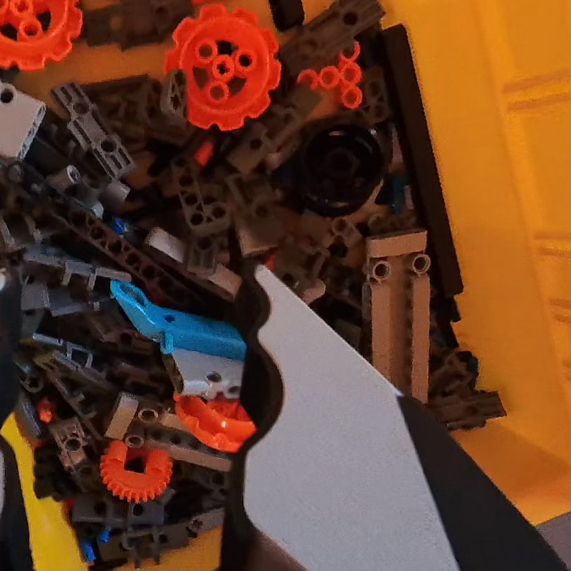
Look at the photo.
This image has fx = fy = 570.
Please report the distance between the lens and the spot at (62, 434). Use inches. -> Depth: 8.0 inches.
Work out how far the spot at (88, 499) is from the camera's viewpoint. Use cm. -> Looks like 21.9 centimeters.
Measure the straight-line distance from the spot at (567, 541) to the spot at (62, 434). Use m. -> Approximately 0.244 meters.
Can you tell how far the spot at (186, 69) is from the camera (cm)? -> Estimated at 19.8 centimeters.
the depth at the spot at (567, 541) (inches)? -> Looks like 12.1 inches.
